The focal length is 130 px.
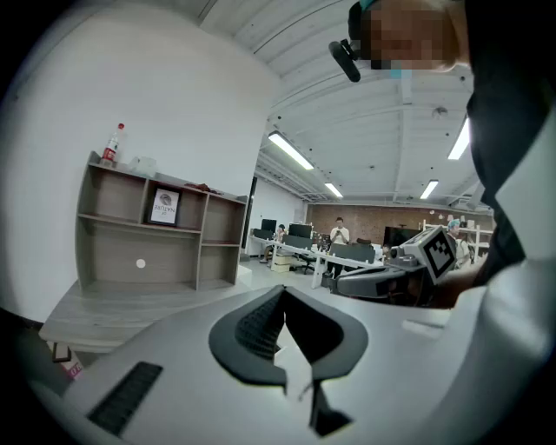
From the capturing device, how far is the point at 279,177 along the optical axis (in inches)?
176.40

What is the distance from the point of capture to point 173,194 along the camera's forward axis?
610mm

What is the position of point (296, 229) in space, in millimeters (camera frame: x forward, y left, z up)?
(3188, -384, -173)

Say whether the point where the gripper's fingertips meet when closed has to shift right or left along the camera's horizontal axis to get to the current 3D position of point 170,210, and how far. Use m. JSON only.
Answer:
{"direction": "left", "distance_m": 0.609}

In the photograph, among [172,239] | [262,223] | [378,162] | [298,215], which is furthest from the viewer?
[298,215]

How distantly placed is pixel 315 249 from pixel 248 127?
2556mm

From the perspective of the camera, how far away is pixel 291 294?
92mm

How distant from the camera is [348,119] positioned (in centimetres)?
158.3

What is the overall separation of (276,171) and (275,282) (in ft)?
10.761

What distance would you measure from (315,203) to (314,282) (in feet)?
12.225

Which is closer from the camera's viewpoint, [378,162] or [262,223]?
[378,162]

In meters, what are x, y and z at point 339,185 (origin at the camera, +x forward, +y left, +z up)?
(4.346, -2.064, 1.324)

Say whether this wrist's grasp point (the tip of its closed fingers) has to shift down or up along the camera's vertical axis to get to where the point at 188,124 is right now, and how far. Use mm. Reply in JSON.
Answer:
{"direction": "up", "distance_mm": 666}

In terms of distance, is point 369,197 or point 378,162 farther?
point 369,197

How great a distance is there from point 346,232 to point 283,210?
9.841ft

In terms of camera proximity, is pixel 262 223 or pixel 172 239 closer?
pixel 172 239

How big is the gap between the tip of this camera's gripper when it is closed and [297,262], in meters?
4.783

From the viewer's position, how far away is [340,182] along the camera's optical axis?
405.9cm

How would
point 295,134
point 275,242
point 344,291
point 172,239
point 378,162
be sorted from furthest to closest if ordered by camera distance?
point 275,242 → point 378,162 → point 295,134 → point 172,239 → point 344,291

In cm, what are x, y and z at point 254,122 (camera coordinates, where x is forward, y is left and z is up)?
(96.7, 23.3, 87.6)

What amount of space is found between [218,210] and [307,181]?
3.992 metres

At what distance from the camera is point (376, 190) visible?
3830mm

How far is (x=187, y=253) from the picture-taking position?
0.704 metres

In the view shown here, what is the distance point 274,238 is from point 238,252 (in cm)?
286.4

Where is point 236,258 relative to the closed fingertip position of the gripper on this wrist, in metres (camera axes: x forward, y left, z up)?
(0.735, 0.306, -0.188)

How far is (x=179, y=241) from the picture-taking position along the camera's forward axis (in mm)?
665

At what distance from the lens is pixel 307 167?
2623 millimetres
